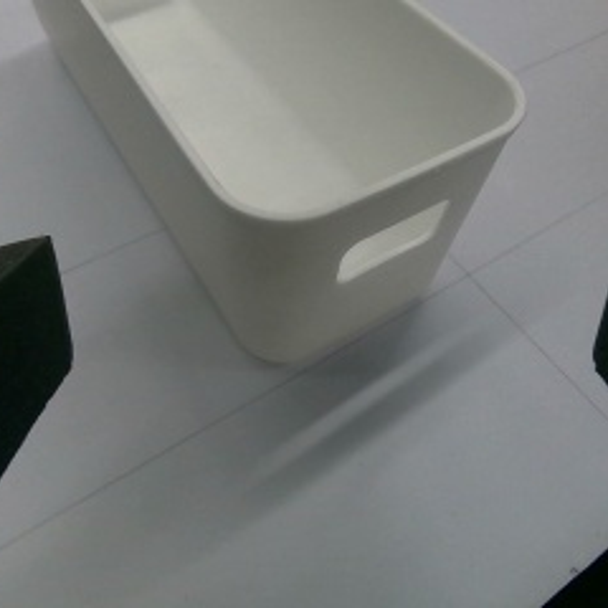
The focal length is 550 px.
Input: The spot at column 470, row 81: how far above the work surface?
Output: Its height is 8.6 cm.
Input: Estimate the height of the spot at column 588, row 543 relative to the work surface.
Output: Its height is 0.0 cm.
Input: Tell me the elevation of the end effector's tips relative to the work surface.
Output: The tips are 10.5 cm up.
